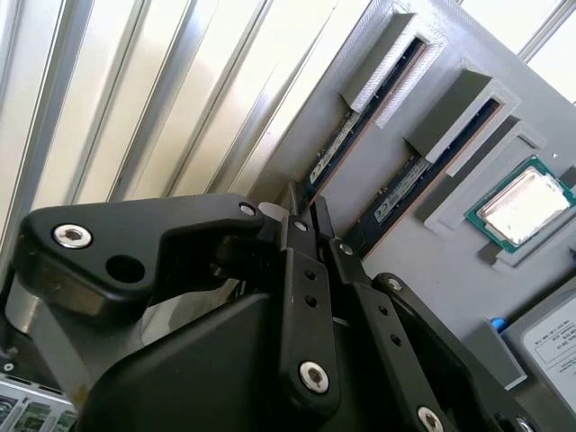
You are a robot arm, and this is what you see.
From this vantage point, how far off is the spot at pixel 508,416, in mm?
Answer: 79 mm
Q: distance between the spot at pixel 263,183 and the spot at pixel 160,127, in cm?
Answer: 5.2 cm
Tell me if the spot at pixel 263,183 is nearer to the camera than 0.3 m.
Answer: yep
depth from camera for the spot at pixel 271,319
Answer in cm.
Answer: 8.0 cm
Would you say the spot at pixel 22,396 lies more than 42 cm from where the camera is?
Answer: nope
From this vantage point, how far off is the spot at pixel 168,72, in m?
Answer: 0.146 m
